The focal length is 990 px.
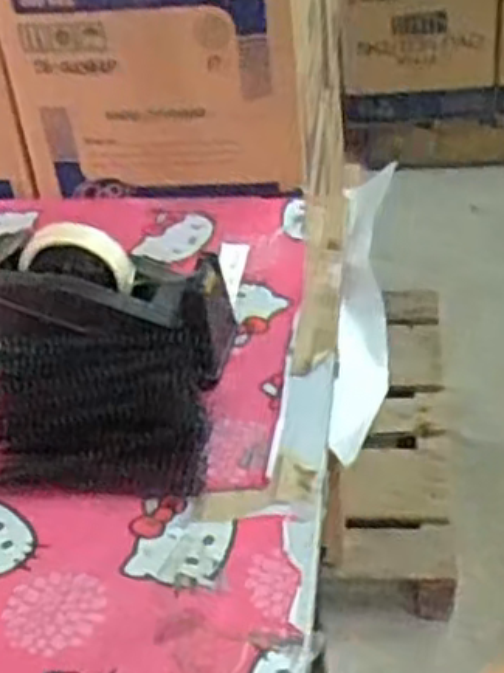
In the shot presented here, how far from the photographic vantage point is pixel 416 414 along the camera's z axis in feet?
5.25

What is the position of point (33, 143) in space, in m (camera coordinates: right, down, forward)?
(-0.219, -0.193, 0.979)

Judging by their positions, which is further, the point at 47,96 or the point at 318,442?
the point at 47,96

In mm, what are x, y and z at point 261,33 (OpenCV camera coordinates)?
(8, -268, 869)

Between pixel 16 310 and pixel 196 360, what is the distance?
149mm

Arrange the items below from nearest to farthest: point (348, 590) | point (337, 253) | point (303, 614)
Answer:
point (303, 614)
point (337, 253)
point (348, 590)

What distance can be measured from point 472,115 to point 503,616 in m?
1.17

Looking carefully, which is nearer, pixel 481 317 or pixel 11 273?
pixel 11 273

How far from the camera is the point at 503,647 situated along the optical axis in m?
1.37

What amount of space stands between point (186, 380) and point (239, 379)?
7.4cm

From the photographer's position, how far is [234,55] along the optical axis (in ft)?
2.91

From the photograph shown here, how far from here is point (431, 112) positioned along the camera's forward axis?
2143mm

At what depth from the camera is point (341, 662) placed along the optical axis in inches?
54.14

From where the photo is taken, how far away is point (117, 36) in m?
0.88

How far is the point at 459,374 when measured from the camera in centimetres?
171.0

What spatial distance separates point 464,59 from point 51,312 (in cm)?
151.6

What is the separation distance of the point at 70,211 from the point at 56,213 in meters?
0.01

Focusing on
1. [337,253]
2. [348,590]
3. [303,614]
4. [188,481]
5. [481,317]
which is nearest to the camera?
[303,614]

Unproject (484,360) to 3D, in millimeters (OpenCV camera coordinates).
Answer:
(413, 42, 1766)

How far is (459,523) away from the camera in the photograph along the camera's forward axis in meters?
1.45

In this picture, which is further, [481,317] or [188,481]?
[481,317]

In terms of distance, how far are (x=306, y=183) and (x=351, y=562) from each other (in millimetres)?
627

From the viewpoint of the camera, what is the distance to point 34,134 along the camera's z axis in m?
0.97
